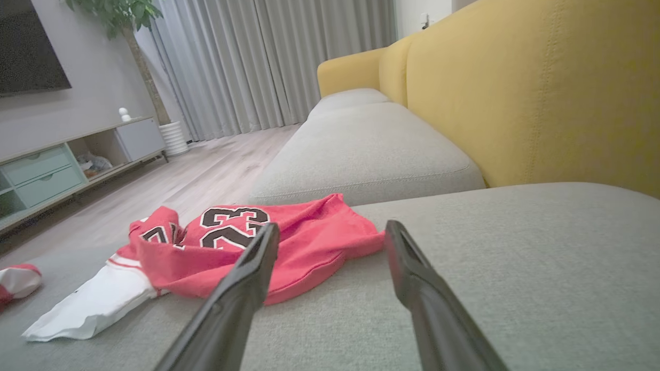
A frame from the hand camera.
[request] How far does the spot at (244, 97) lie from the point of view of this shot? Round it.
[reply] 358 cm
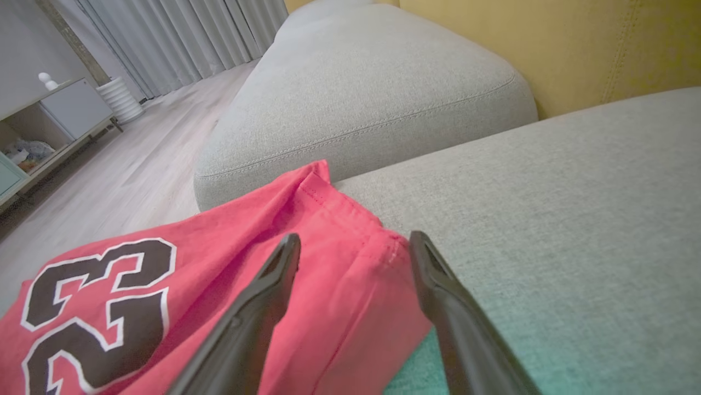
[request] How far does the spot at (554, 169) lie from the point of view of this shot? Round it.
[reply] 17 cm
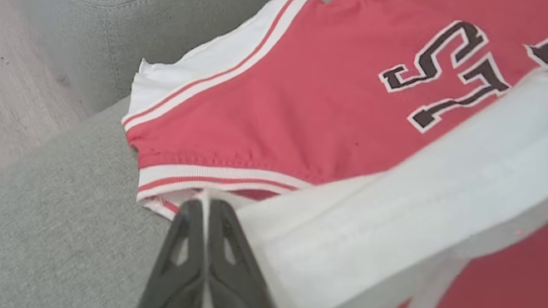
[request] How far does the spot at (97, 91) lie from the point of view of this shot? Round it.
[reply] 47 cm
